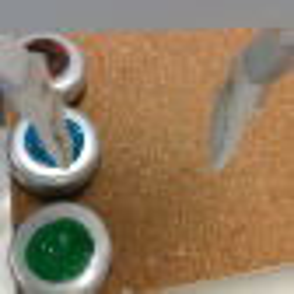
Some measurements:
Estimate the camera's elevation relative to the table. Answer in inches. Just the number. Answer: 11.6
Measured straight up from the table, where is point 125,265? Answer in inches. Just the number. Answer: 0.0
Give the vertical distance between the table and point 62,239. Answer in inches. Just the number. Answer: 1.6
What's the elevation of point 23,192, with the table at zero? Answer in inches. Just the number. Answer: 0.0
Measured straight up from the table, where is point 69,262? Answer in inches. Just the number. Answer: 1.5
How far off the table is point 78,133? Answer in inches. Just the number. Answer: 1.7
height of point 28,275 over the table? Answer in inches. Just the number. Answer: 1.3
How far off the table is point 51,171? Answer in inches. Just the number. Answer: 1.5
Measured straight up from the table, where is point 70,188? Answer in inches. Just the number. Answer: 0.9
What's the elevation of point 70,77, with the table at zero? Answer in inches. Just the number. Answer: 1.4
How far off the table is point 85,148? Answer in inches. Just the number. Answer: 1.5
